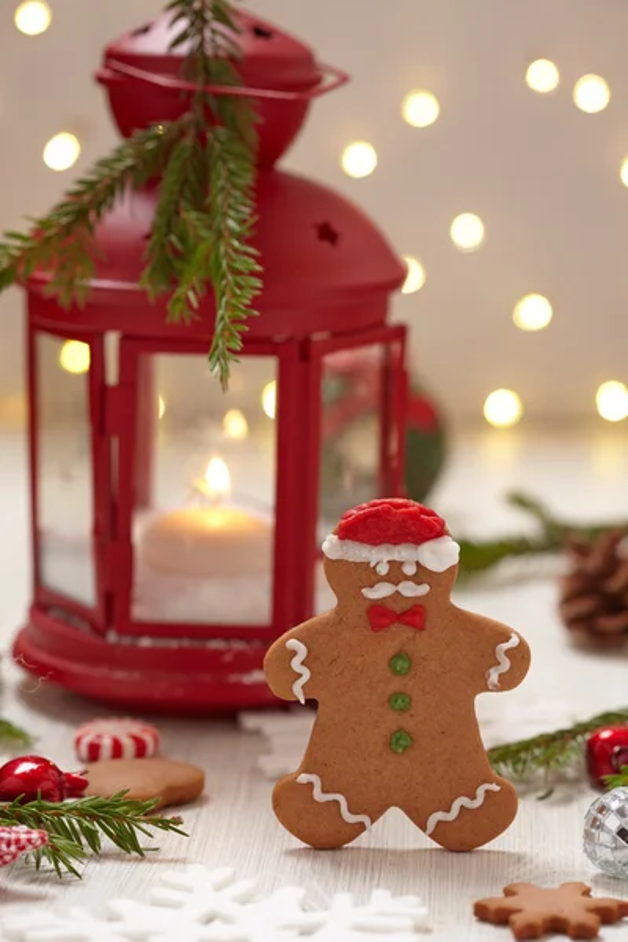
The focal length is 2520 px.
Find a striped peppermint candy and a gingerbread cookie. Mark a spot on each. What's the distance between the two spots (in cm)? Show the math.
Striped peppermint candy: pixel (115, 740), depth: about 73.5 cm
Gingerbread cookie: pixel (394, 688), depth: about 67.2 cm
Difference across the image: about 8.2 cm
Depth difference = 73.5 - 67.2 = 6.3 cm
Distance = sqrt(difference across the image^2 + depth difference^2) = sqrt(8.2^2 + 6.3^2) = 10.3 cm
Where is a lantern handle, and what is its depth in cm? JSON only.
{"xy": [237, 91], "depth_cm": 74.7}
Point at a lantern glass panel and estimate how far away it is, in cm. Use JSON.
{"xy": [204, 493], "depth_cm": 78.8}
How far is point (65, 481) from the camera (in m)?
0.788
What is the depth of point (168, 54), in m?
0.753
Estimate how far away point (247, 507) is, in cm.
77.9
